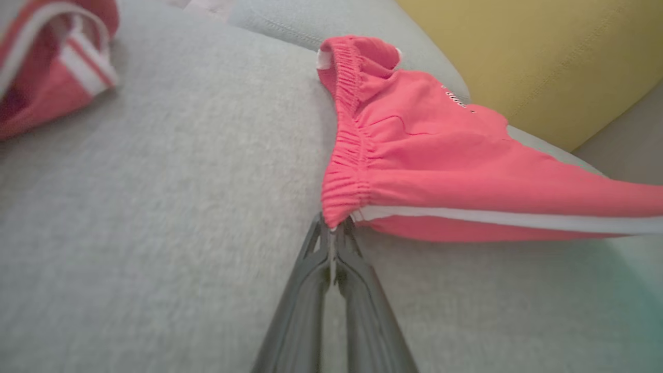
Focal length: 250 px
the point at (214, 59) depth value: 0.193 metres
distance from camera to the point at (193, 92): 0.158 metres
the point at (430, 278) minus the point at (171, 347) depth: 0.053 metres
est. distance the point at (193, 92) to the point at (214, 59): 0.054 metres
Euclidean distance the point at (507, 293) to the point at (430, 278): 0.056 metres
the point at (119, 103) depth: 0.133 metres
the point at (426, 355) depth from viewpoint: 0.111 metres
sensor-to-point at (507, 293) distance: 0.149 metres
